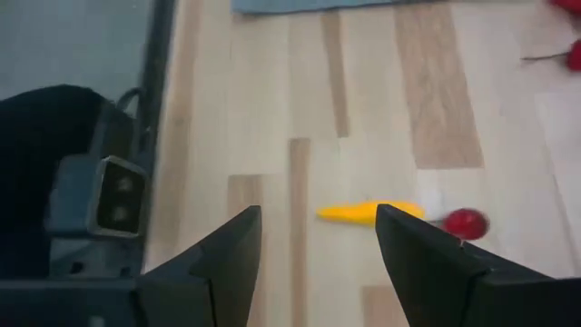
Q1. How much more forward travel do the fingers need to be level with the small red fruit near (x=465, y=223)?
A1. 2.2 in along the approach axis.

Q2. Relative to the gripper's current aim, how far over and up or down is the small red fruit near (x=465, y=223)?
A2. 3.6 in right and 1.5 in down to line up with the small red fruit near (x=465, y=223).

